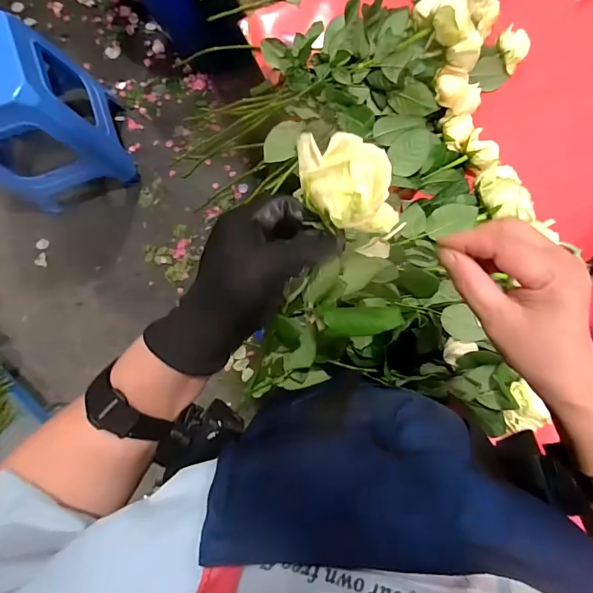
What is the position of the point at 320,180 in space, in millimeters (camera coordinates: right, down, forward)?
(17, -79, 255)

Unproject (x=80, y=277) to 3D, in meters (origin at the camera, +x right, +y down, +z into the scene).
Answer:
(-0.748, -0.078, 1.477)

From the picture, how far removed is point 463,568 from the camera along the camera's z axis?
0.593ft

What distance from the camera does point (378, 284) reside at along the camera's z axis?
1.748ft

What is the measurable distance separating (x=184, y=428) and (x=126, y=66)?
1.706 m

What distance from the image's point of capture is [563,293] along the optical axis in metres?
0.215

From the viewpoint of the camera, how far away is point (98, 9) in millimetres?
1583

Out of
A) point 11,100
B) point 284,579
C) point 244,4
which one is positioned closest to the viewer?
point 284,579

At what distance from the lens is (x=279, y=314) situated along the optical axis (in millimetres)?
337

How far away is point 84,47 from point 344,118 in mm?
1568

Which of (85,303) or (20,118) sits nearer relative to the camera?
(20,118)

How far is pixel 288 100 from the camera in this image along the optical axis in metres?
0.581

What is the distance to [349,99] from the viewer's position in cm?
54.0

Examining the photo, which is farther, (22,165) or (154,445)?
(22,165)

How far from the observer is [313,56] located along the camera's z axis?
0.552 meters

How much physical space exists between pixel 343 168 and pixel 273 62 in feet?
1.480

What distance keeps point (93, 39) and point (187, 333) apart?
182.5 centimetres

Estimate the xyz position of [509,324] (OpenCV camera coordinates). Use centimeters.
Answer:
(13.2, 1.6, 23.1)

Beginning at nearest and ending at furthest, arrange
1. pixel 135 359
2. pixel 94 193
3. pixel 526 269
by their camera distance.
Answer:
1. pixel 526 269
2. pixel 135 359
3. pixel 94 193

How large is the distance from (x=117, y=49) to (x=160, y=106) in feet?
1.047

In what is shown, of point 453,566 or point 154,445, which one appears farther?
point 154,445

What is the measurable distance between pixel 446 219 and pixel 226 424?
37.2 centimetres

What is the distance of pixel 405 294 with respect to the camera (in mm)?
537
